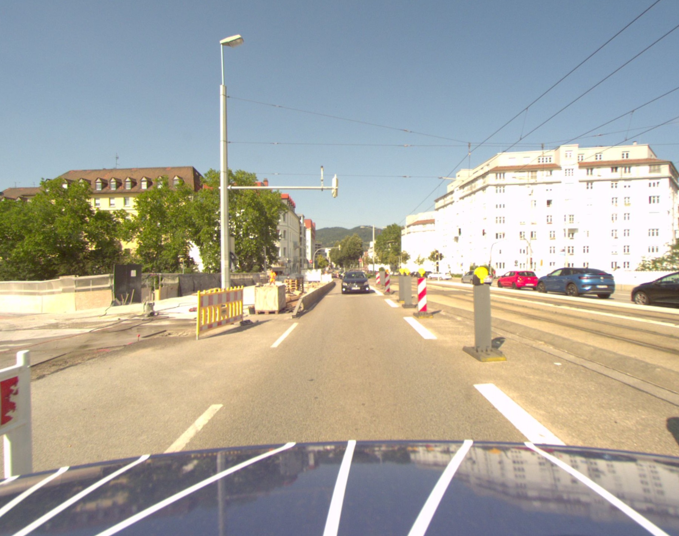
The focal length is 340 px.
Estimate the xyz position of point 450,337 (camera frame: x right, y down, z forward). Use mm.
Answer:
(2576, 1611, 7854)

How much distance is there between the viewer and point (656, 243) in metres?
56.9

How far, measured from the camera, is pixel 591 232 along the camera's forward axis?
59.0m

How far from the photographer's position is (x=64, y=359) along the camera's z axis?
7.60m

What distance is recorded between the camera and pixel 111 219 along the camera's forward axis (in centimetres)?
5616

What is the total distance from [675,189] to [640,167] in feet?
46.5

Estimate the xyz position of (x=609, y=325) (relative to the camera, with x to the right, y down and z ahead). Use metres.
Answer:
(6.63, 1.42, 8.18)

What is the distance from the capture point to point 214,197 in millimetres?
48722

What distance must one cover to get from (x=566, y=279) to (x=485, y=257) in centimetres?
5017

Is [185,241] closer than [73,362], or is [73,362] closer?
[73,362]

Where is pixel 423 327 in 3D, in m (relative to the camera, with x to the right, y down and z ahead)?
(2.32, 1.62, 9.28)

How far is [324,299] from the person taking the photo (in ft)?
61.7

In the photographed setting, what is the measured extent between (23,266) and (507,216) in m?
74.8

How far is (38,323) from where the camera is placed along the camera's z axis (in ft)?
43.8

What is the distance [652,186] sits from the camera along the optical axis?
56.8 metres

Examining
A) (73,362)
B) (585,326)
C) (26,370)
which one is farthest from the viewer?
(585,326)

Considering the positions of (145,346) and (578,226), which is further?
(578,226)

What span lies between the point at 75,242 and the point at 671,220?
317 feet

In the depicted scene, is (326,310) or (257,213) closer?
(326,310)

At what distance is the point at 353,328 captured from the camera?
30.9 ft

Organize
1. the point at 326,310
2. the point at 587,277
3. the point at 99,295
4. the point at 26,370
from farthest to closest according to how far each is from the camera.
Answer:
1. the point at 99,295
2. the point at 587,277
3. the point at 326,310
4. the point at 26,370

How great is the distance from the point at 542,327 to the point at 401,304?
6.87 m

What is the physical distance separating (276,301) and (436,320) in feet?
17.7
